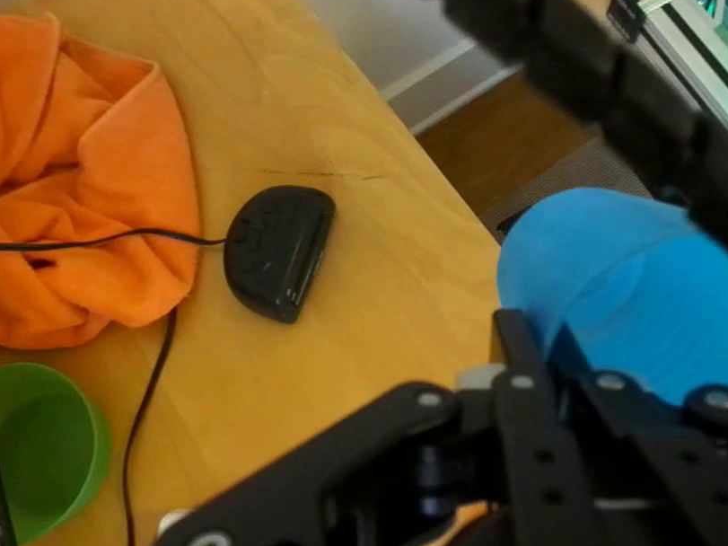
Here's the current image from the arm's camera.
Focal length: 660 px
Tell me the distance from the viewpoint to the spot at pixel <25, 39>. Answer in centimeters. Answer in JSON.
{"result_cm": 52}
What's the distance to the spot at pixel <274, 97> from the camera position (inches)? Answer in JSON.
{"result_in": 22}
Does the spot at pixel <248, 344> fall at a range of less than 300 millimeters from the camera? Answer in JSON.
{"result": false}
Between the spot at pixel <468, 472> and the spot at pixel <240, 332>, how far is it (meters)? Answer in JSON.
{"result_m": 0.40}
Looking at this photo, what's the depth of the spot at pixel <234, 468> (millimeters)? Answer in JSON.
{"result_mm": 479}
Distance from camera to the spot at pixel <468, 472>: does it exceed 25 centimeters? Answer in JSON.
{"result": false}
